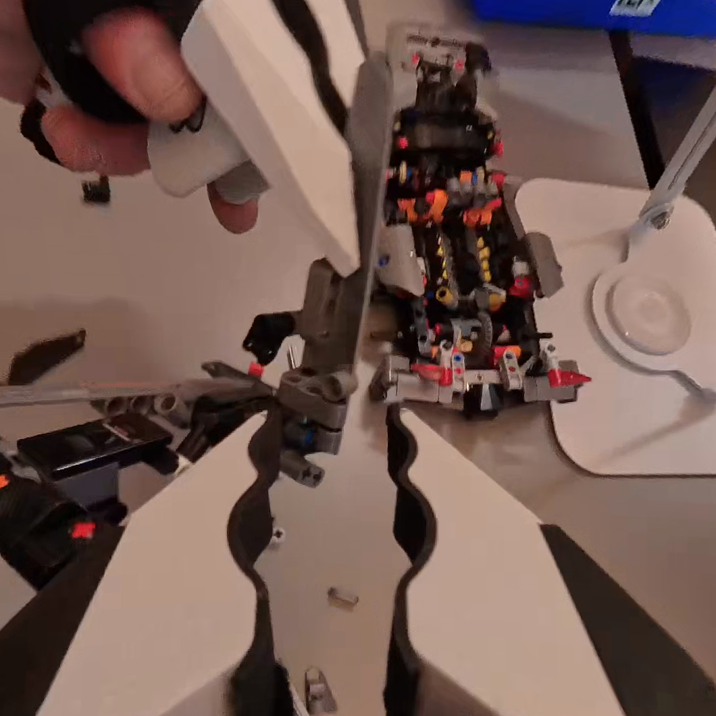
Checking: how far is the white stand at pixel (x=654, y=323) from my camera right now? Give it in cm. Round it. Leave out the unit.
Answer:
39
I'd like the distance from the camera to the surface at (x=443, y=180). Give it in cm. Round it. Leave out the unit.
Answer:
37
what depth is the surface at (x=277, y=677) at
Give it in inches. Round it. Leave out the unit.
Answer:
9
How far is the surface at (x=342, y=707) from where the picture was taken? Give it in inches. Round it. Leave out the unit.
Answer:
10
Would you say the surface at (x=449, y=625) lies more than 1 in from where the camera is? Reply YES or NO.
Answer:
YES
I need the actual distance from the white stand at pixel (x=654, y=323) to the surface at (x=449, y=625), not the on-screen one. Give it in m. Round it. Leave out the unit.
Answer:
0.38
